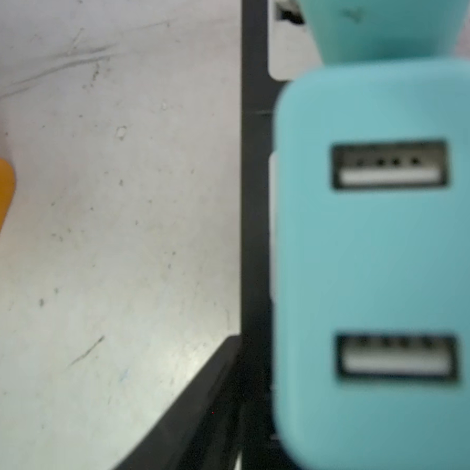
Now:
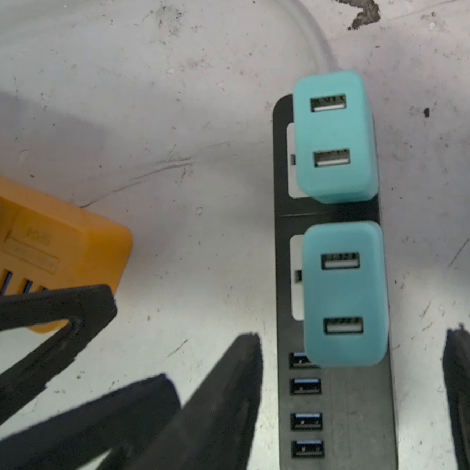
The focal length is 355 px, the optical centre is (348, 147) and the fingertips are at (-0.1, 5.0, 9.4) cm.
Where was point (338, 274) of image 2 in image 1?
[382, 203]
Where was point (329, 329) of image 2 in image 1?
[351, 365]
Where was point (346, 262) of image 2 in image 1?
[402, 171]
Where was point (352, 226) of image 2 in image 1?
[426, 69]
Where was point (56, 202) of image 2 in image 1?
out of view
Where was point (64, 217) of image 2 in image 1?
out of view
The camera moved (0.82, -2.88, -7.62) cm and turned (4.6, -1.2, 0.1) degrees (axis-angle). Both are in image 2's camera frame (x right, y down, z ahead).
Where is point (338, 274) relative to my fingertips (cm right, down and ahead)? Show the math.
Same point in image 1: (382, 203)
Lens distortion: small
Corrected for the turn = (382, 203) rotated by (-4.6, 1.2, -0.1) degrees = (390, 233)
Parallax in x = 390 − 338 = 52 px
Pixels from centre = 390 − 348 = 42 px
Depth = (focal length × move right − pixels from centre × move ahead) ÷ parallax = (355 × 0.82 − 42 × (-7.62)) ÷ 52 = (291.1 − (-320.04)) ÷ 52 = 611.14 ÷ 52 = 11.8 cm
Right of the camera ≈ -0.3 cm
Down from the camera ≈ 4.0 cm
From the fingertips = (right, down, depth) − fingertips = (-0.3, 4.0, 11.8) − (-0.1, 5.0, 9.4) = (-0.2, -1.0, 2.4) cm
Between the fingers? no
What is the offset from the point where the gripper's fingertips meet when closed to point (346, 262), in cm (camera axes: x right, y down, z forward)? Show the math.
Same point in image 1: (402, 171)
Lens distortion: small
Corrected for the turn = (402, 171) rotated by (-4.6, 1.2, -0.1) degrees = (410, 200)
Parallax in x = 410 − 346 = 64 px
Pixels from centre = 410 − 348 = 62 px
Depth = (focal length × move right − pixels from centre × move ahead) ÷ parallax = (355 × 0.82 − 62 × (-7.62)) ÷ 64 = (291.1 − (-472.44)) ÷ 64 = 763.54 ÷ 64 = 11.9 cm
Right of the camera ≈ -0.1 cm
Down from the camera ≈ 3.6 cm
From the fingertips = (right, down, depth) − fingertips = (-0.1, 3.6, 11.9) − (-0.1, 5.0, 9.4) = (0.0, -1.4, 2.5) cm
Between the fingers? no
